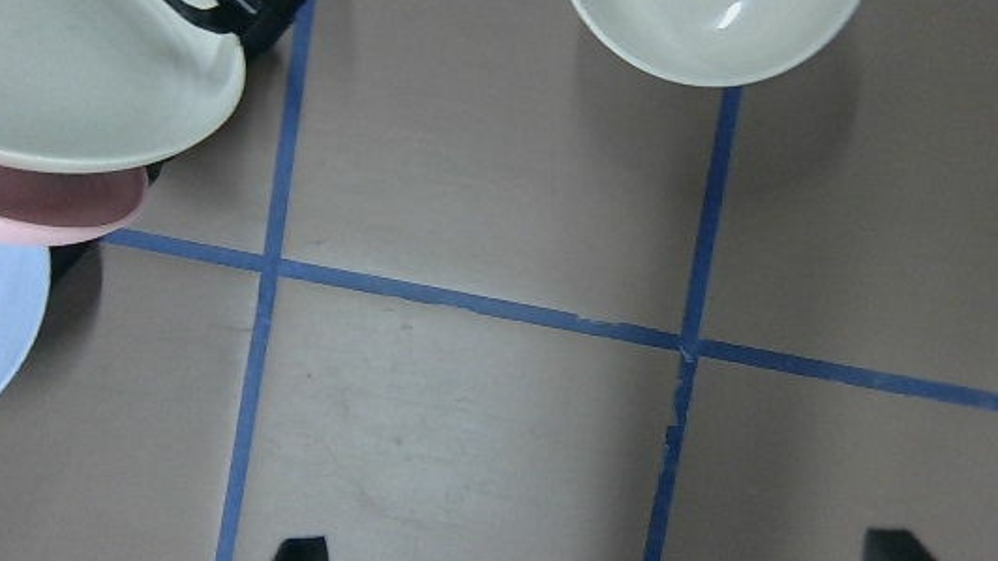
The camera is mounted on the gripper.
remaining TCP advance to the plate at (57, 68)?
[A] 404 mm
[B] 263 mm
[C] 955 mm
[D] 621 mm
[B]
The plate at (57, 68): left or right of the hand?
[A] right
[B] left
[B]
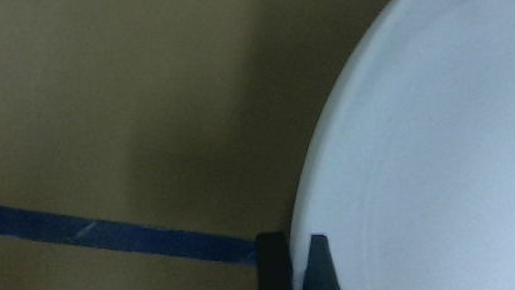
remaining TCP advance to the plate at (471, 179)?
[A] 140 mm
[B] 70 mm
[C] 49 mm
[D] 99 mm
[C]
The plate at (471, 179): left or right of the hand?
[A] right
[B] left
[A]
